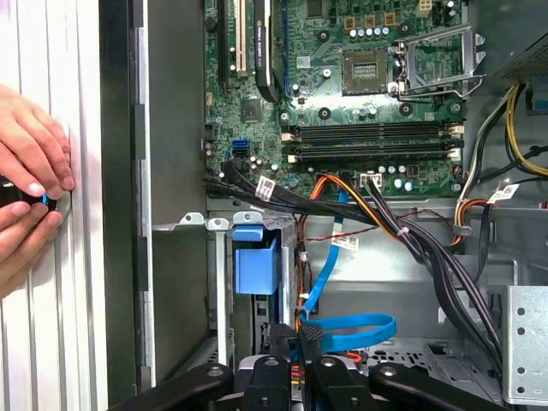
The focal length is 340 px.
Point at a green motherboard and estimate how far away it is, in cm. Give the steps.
Position in the image: (337, 120)
Endpoints: (205, 98), (460, 98)
Size in pixels = 460 − 205 = 255 px
True size ≈ 24.0 cm
Distance from the camera = focal length × true size / size in pixels = 340 × 24.0 / 255 = 32.0 cm
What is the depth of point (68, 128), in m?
0.394
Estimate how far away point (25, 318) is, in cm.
40.8
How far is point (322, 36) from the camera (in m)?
0.326
